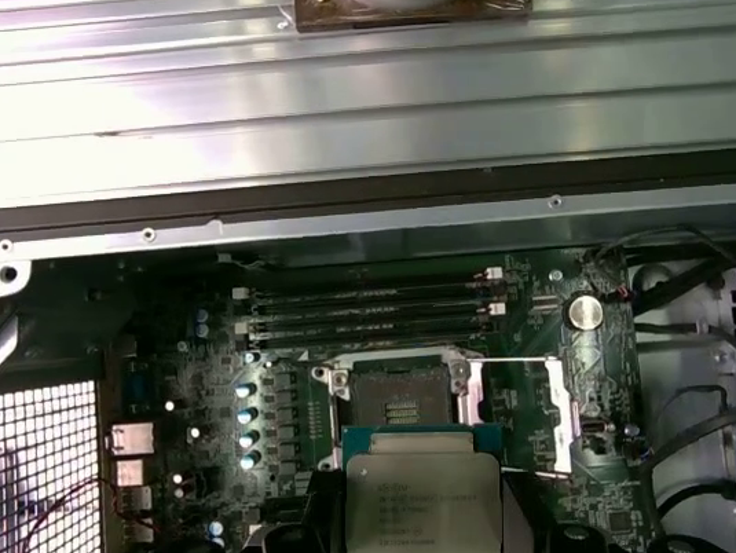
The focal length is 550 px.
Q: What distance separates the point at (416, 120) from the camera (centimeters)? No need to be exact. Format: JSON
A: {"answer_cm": 36}
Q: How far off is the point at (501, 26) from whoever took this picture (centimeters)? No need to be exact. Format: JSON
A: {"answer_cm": 36}
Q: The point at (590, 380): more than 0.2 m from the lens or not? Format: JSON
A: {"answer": true}
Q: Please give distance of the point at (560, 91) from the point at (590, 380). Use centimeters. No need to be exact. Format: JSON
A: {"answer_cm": 19}
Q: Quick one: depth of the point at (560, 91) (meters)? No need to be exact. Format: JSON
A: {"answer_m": 0.36}
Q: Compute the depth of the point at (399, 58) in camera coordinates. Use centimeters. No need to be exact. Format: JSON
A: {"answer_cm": 37}
